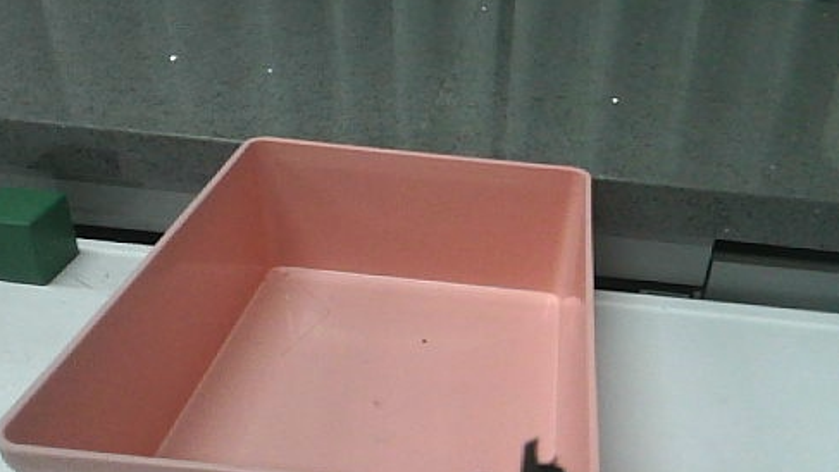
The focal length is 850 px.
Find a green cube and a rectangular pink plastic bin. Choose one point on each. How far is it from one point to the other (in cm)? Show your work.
Green cube: pixel (21, 240), depth ≈ 58.1 cm
Rectangular pink plastic bin: pixel (355, 326), depth ≈ 57.8 cm
Difference across the image ≈ 23.4 cm
Depth difference = 58.1 − 57.8 = 0.3 cm
Total distance = √(difference across the image² + depth difference²) = √(23.4² + 0.3²) = 23.4 cm
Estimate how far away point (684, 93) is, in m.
0.766
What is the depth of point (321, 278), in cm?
62.4
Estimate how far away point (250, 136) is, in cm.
61.1
